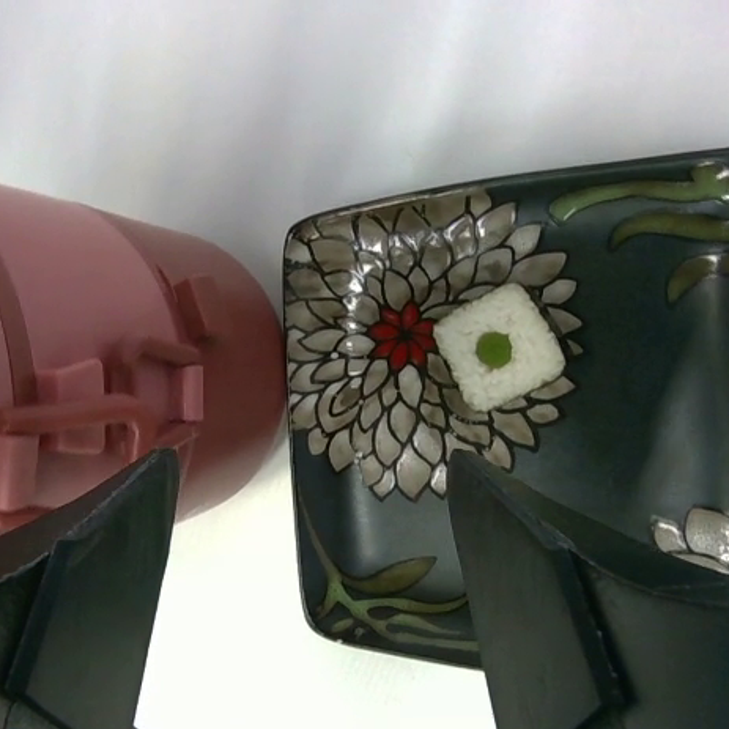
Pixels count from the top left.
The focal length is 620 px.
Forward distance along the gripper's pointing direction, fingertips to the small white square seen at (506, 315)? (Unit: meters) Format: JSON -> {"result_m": 0.09}
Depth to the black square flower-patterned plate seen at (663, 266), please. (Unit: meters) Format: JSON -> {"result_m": 0.22}
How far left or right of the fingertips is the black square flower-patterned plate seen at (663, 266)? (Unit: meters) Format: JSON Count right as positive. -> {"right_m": 0.13}
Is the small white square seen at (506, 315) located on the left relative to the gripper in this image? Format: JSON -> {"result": false}
